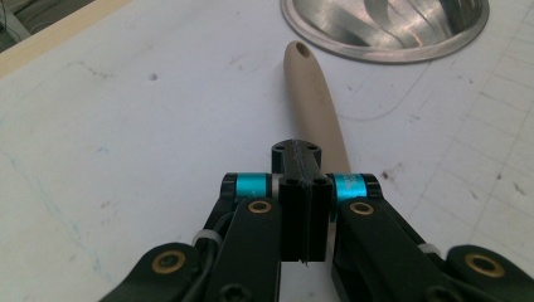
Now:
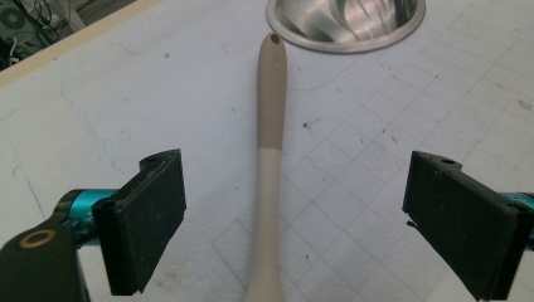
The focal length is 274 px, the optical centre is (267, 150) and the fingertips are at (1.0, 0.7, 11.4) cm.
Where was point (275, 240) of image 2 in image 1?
out of view
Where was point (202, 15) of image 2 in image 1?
[193, 18]
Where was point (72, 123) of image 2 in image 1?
[17, 197]
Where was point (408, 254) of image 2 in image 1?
out of view
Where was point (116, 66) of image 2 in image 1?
[79, 96]
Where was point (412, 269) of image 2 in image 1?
out of view
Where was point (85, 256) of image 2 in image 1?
out of view
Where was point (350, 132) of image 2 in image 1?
[453, 183]
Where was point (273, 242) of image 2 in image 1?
out of view
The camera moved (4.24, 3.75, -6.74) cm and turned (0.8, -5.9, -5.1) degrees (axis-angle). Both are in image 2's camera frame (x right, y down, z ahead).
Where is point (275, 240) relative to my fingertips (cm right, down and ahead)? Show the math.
Same point in image 1: out of view, so can't triangulate
Depth ≈ 15.2 cm
Right of the camera = (x - centre x) × depth / focal length = (275 - 267) × 15.2 / 274 = 0.4 cm
Down from the camera = (y - centre y) × depth / focal length = (240 - 150) × 15.2 / 274 = 5.0 cm
From the fingertips = (right, down, depth) - fingertips = (0.4, 5.0, 15.2) - (1.0, 0.7, 11.4) = (-0.6, 4.3, 3.8) cm
Would closing now pinch that exact spot? no
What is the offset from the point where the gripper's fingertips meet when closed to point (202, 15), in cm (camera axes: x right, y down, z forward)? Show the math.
Same point in image 1: (193, 18)
Lens distortion: small
With the camera's turn undone = (193, 18) rotated by (-0.8, 5.9, 5.1) degrees = (234, 21)
Parallax in x = 234 - 202 = 32 px
Pixels from centre = 234 - 267 = -33 px
Depth = (focal length × move right - pixels from centre × move ahead) / parallax = (274 × 4.24 - (-33) × (-6.74)) / 32 = (1161.76 - 222.42) / 32 = 939.34 / 32 = 29.4 cm
Right of the camera ≈ -7.0 cm
Down from the camera ≈ -14.6 cm
From the fingertips = (right, down, depth) - fingertips = (-7.0, -14.6, 29.4) - (1.0, 0.7, 11.4) = (-8.0, -15.3, 18.0) cm
Would closing now pinch that exact spot? no
